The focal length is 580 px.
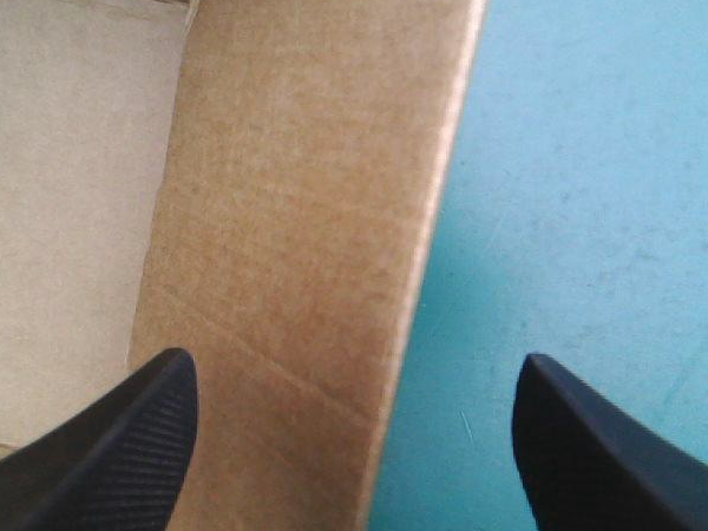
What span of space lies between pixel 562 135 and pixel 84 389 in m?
0.204

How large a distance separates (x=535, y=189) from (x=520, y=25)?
56 mm

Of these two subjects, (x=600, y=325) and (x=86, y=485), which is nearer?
(x=86, y=485)

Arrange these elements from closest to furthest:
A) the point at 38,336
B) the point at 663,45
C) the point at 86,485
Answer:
the point at 86,485 < the point at 663,45 < the point at 38,336

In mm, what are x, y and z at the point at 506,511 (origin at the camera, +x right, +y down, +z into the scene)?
(57, 92, 224)

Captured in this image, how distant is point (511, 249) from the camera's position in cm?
21.0

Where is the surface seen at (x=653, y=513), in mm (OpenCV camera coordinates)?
(36, 30, 73)

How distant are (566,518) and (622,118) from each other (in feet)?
0.483

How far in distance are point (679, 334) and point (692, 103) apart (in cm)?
8.0

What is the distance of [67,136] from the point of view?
0.218m

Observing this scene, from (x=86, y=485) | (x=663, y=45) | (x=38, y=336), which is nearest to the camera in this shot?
(x=86, y=485)

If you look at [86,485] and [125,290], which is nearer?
[86,485]

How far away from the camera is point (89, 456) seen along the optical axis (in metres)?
0.080

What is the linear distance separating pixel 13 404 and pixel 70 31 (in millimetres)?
146

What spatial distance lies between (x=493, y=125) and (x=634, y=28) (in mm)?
55

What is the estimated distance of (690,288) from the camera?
0.206 metres

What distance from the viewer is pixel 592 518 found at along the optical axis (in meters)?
0.090

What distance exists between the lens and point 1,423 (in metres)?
0.237

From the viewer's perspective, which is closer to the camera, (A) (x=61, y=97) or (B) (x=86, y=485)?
(B) (x=86, y=485)

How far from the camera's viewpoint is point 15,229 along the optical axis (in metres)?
0.225

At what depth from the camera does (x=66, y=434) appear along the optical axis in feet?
0.284

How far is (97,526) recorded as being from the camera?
0.080 m

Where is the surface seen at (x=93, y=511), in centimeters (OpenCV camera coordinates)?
(-3.4, 3.2, 7.8)
